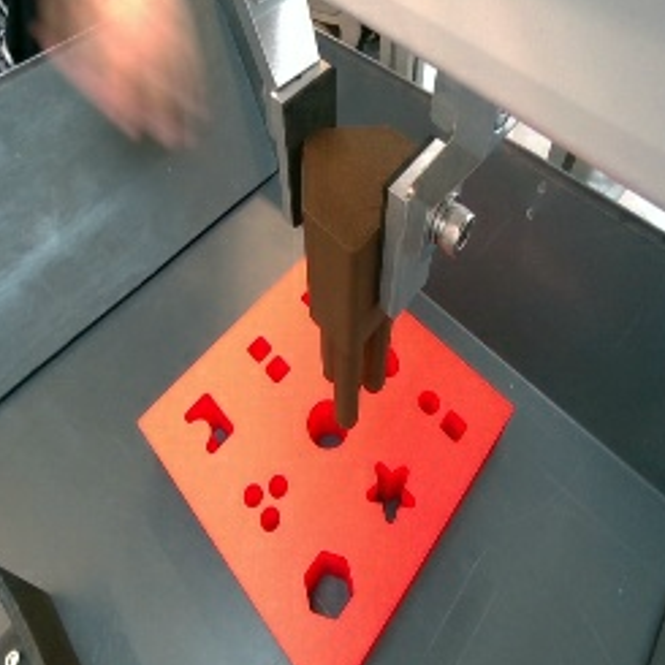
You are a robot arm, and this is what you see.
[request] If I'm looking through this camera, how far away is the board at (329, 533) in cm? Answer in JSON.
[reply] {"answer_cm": 31.5}
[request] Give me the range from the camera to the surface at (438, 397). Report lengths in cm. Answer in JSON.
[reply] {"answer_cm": 36.7}
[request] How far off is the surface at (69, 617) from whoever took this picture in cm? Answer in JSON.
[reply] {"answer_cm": 33.7}
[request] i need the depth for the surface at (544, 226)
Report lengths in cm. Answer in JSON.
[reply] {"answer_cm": 34.9}
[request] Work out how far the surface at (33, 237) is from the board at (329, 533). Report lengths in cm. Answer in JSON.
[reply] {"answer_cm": 38.9}
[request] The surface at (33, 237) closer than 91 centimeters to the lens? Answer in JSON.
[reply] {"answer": true}
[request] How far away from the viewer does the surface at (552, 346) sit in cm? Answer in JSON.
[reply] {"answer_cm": 39.1}
